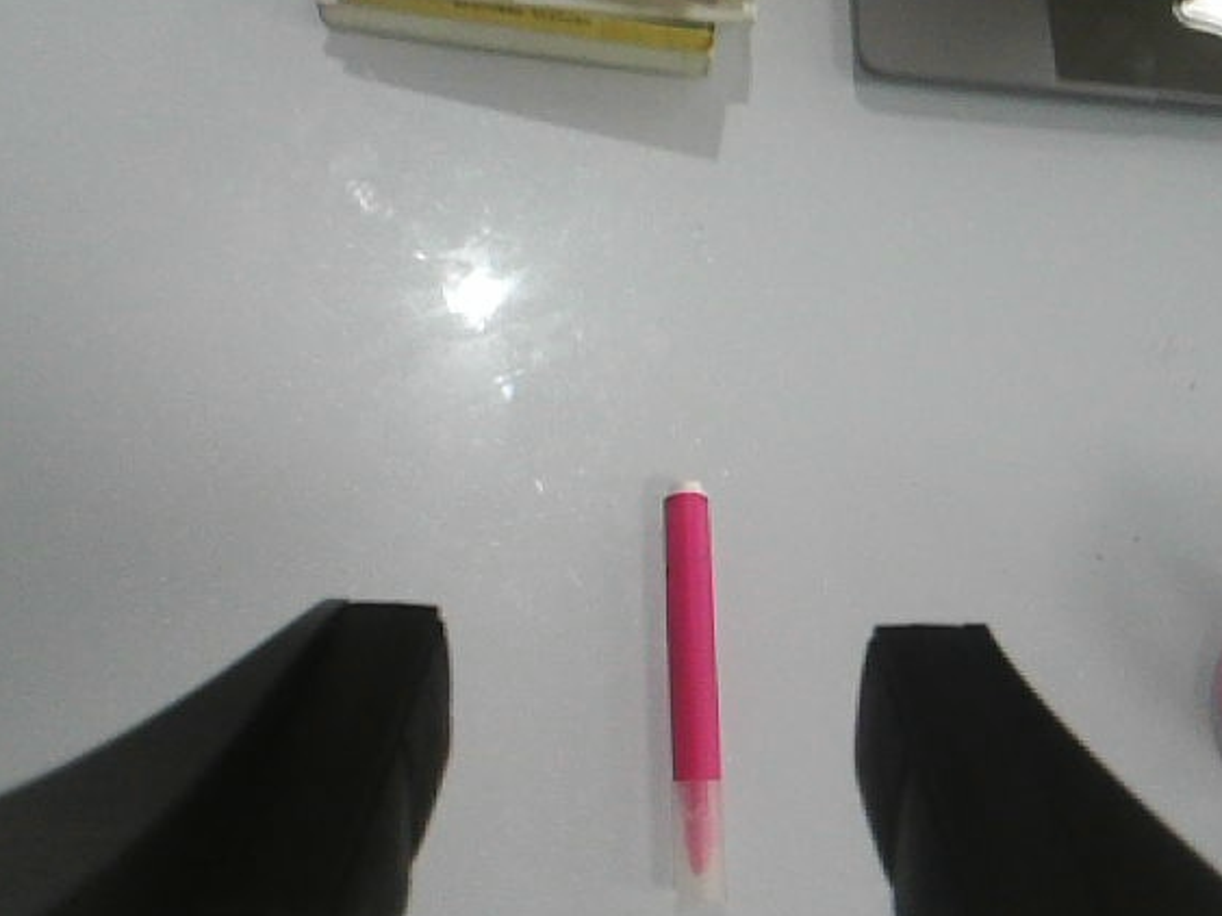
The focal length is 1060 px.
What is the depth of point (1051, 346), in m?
0.410
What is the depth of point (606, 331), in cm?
38.8
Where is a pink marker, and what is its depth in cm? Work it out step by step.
Pixel: (695, 706)
Edge pixels: (685, 485), (702, 901)
Span in the image = √((702 − 685)² + (901 − 485)²) = 416 px
Real span ≈ 12.9 cm
Distance = focal length × real span / span in the image = 1060 × 12.9 / 416 = 32.9 cm
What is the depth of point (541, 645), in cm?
34.7
